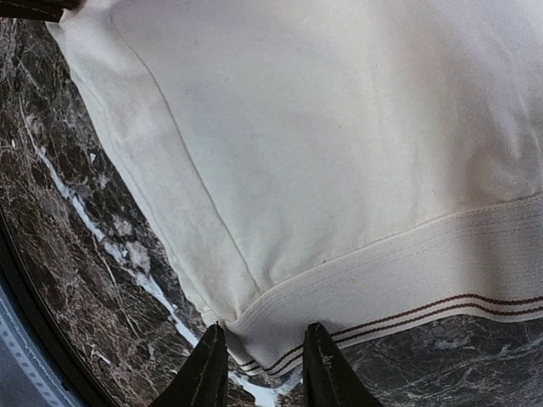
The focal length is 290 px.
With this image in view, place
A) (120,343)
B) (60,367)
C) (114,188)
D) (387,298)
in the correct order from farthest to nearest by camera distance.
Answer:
(60,367) → (120,343) → (114,188) → (387,298)

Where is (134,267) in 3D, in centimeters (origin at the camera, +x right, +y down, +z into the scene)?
(-5.4, 2.7, 11.2)

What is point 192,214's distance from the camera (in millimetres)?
95

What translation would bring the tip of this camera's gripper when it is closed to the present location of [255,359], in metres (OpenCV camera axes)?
(-0.003, 0.009, 0.008)

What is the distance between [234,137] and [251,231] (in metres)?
0.03

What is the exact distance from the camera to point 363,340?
94 millimetres

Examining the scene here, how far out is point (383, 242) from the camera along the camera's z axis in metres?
0.08

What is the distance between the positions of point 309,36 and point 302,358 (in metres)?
0.09

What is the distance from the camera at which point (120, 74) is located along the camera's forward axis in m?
0.09

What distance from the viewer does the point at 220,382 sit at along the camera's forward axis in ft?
0.22

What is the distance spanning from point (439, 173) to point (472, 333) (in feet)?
0.22

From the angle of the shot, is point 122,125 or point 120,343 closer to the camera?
point 122,125

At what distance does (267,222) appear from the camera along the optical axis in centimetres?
8.8

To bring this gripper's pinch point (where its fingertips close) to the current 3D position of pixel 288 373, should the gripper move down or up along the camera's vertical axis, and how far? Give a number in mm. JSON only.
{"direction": "down", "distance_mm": 18}

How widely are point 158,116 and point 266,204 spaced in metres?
0.05

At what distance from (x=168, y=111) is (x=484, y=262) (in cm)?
11.4

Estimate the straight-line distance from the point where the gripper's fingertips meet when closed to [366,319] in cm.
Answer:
3.7

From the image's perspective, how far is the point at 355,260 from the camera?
0.09 m

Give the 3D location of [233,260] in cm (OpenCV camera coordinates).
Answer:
(-1.0, 1.9, 9.5)

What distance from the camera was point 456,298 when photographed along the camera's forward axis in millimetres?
79

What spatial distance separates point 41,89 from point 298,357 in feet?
0.55

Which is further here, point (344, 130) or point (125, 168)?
point (125, 168)

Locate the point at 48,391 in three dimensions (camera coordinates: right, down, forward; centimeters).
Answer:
(-18.8, 16.4, 16.9)

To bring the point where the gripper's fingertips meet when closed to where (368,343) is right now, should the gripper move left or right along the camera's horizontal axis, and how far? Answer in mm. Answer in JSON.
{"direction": "right", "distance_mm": 39}

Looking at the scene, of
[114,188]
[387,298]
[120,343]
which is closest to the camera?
[387,298]

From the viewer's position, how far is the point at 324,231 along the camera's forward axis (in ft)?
0.28

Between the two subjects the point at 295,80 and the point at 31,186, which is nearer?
the point at 295,80
